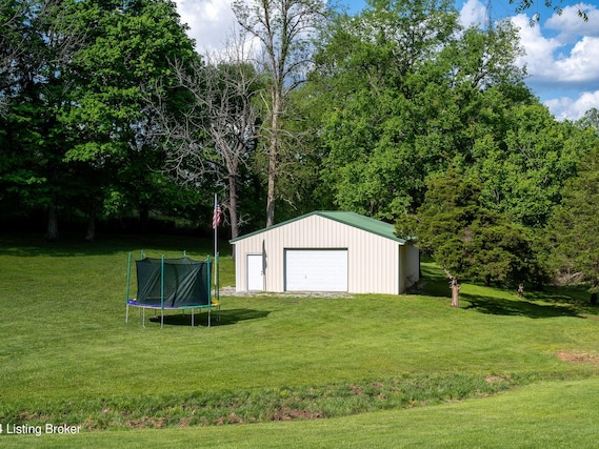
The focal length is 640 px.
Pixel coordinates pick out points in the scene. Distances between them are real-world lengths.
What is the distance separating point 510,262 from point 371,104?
17184 millimetres

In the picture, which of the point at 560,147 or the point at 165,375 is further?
the point at 560,147

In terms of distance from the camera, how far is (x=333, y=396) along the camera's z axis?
45.4 ft

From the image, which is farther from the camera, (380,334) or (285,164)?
(285,164)

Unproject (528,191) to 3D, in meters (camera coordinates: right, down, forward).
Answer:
(12.72, -1.81, 35.48)

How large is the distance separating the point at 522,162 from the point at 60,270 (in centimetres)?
2661

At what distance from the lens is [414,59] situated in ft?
138

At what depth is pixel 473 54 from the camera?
40.4 meters

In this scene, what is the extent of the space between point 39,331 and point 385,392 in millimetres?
10935

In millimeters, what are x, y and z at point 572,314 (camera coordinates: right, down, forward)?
(12866, 4272, 30198)

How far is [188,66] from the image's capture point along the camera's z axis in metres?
44.3

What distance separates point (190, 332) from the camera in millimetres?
20217

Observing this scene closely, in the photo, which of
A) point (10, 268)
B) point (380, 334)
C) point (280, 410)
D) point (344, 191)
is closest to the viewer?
point (280, 410)

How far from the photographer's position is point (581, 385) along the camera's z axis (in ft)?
47.4

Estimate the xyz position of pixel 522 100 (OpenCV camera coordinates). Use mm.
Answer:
(16613, -9248, 47651)

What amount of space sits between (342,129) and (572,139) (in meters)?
13.5

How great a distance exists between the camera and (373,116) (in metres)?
39.8

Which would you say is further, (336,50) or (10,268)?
(336,50)

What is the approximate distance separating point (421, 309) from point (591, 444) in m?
17.7

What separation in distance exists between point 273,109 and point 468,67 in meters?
12.7

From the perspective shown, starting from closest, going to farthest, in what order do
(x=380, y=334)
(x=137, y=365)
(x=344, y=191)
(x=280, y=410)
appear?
1. (x=280, y=410)
2. (x=137, y=365)
3. (x=380, y=334)
4. (x=344, y=191)

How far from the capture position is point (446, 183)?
94.1 feet

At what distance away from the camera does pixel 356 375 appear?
1541 cm
